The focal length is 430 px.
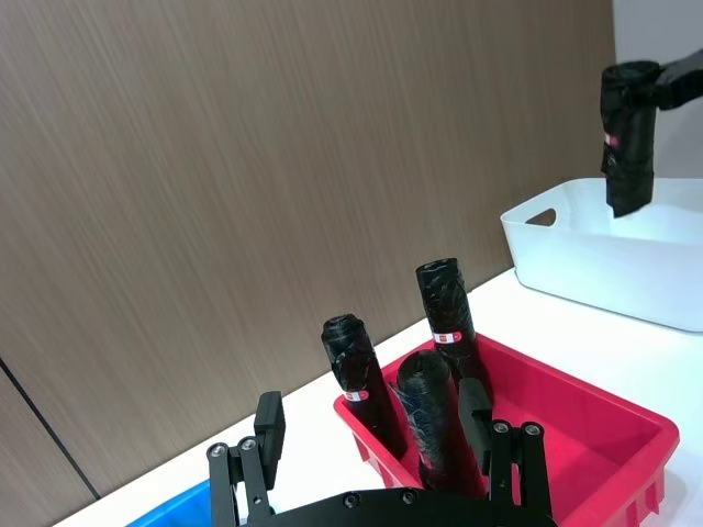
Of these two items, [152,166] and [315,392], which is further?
[315,392]

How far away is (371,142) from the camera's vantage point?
0.59 metres

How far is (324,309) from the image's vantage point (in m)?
0.60

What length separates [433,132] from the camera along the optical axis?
63.4 centimetres

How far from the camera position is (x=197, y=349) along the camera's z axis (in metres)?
0.53

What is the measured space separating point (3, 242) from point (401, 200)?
0.47m

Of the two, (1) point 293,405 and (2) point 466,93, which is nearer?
(1) point 293,405

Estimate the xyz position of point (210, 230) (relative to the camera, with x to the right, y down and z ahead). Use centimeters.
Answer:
(-17.1, -3.3, 51.9)

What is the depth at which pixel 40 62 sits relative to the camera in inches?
16.50

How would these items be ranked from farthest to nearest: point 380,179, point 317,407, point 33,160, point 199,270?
point 380,179 > point 317,407 > point 199,270 > point 33,160

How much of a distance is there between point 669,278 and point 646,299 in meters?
0.04

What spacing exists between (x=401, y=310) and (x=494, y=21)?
1.503 ft

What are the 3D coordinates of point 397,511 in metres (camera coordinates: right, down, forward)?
(0.013, 0.072, 0.122)

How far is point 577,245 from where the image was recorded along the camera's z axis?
54.2 cm

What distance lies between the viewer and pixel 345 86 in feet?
1.85

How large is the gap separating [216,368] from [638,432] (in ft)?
1.47

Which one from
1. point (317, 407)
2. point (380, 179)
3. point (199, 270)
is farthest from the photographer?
point (380, 179)

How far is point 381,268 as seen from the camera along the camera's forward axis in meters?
0.63

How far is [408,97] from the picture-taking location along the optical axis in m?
0.60

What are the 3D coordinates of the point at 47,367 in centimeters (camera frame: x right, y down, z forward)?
(-33.0, 11.9, 46.3)

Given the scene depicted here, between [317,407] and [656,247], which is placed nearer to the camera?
[656,247]

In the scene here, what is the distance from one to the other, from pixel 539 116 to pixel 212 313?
60.3 centimetres

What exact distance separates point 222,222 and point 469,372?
331mm
